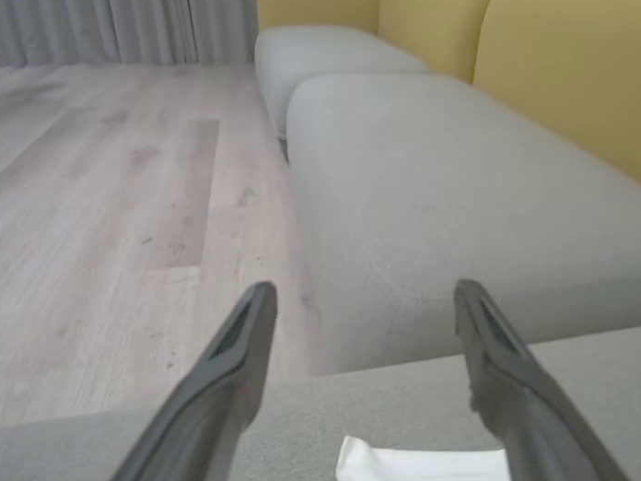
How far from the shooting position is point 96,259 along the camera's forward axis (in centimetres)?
116.9

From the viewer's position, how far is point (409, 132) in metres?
0.875

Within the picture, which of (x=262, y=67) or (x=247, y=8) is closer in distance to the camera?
(x=262, y=67)

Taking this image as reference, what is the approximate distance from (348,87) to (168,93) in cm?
167.7

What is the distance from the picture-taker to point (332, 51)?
5.516 ft

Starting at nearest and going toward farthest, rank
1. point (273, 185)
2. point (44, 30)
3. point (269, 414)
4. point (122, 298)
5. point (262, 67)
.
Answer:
point (269, 414)
point (122, 298)
point (273, 185)
point (262, 67)
point (44, 30)

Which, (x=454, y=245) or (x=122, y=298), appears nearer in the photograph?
(x=454, y=245)

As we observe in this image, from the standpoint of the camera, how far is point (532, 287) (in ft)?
1.672

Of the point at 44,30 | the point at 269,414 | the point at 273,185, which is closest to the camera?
the point at 269,414

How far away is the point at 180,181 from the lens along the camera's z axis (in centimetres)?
156.3

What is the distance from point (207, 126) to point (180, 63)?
1469mm

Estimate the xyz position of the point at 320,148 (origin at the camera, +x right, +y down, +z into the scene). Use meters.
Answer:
(0.004, -0.184, 0.920)

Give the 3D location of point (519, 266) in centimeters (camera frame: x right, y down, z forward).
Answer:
(24.2, 3.2, 52.4)

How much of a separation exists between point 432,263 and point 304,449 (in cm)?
29.6

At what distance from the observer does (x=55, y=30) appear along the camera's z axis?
3.087 meters

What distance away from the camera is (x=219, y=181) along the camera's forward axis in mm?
1561

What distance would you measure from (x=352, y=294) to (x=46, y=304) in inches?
30.56

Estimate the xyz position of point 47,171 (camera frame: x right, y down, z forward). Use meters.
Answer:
(-0.941, -0.236, 1.643)

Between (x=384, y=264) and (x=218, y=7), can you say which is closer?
(x=384, y=264)

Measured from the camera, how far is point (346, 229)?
0.649 metres

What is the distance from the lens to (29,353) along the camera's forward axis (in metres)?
0.897

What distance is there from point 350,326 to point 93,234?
0.965m

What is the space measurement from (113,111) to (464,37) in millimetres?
1643
